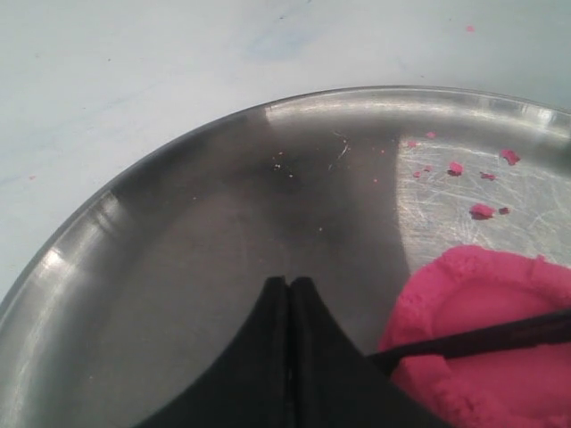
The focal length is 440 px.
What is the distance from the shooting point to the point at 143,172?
186 mm

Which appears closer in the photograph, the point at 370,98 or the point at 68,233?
the point at 68,233

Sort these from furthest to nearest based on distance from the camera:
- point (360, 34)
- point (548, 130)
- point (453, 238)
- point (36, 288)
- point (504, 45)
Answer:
point (360, 34) > point (504, 45) > point (548, 130) > point (453, 238) > point (36, 288)

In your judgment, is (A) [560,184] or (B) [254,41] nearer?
(A) [560,184]

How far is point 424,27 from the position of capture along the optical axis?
1.053 feet

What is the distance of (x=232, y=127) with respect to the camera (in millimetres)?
212

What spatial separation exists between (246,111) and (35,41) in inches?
8.92

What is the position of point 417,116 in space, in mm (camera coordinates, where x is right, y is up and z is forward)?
(67, 39, 220)

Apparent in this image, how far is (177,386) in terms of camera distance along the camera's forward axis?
0.137m

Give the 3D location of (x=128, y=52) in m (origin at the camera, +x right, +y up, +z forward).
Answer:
(-0.113, 0.103, 0.321)

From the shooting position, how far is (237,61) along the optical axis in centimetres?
30.2

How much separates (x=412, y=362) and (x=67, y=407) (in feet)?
0.332

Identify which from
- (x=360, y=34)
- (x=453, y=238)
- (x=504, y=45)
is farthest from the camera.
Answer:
(x=360, y=34)

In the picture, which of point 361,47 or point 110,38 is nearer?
point 361,47

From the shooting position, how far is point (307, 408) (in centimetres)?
6.3

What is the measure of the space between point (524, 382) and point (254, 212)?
0.114m

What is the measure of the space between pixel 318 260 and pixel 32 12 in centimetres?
36.7

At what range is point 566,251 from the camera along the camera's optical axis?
16.4 centimetres

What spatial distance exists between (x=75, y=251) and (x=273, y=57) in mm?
194

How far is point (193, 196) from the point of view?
0.192m

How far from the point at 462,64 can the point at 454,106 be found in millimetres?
77

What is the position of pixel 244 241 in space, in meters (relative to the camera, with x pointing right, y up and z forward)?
(-0.016, -0.019, 0.178)

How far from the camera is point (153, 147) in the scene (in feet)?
0.770
